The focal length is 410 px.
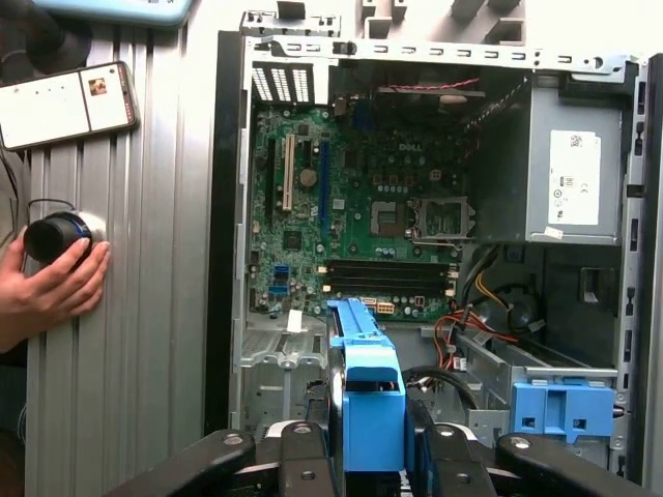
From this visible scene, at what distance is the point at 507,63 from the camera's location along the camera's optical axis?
0.322 m

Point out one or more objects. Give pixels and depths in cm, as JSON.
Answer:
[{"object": "phone", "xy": [67, 104], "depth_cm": 47.8}, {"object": "blue handle", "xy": [372, 398], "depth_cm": 13.7}]

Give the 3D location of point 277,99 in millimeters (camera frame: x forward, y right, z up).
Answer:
(462, -61, 174)

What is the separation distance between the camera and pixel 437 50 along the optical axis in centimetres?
32.2

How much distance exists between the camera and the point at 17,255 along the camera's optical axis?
0.445m

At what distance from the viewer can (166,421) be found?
49.2 centimetres

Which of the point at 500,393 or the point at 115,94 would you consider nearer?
the point at 500,393

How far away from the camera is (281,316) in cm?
48.2

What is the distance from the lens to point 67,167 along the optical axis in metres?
0.487

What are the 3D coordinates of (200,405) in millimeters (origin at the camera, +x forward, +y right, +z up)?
(493, -158, -183)

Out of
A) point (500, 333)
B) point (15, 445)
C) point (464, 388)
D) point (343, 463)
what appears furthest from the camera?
point (15, 445)

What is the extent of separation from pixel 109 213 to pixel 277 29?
0.298 m

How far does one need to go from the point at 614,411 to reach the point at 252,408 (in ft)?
1.211

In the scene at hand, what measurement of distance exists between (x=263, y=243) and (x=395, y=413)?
35.9cm

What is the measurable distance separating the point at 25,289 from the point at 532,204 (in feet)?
1.667

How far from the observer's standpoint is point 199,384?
19.39 inches

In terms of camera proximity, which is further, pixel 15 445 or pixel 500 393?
pixel 15 445

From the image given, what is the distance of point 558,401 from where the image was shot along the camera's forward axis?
0.336 metres
